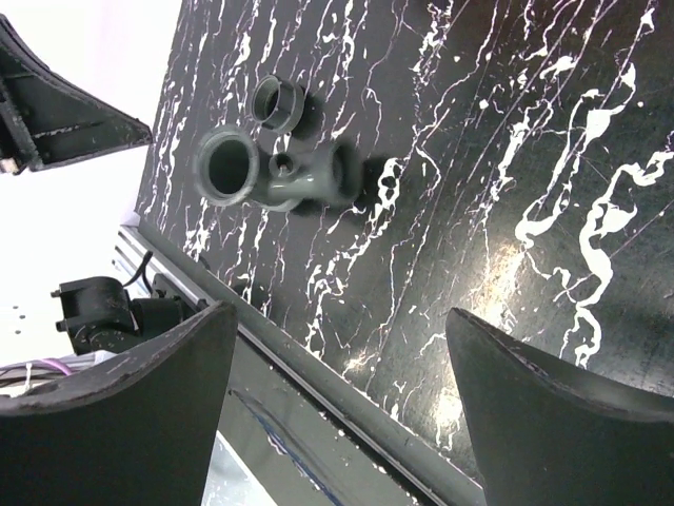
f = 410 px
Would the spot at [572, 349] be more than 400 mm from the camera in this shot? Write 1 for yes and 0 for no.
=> 0
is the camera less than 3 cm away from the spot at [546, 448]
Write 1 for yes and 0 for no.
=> 0
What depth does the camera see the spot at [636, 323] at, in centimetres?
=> The depth is 23.3 cm.
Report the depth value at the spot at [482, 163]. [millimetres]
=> Estimated at 303 mm.
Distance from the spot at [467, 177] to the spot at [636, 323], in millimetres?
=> It comes to 145 mm.
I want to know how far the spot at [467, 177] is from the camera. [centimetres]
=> Around 31.0 cm.
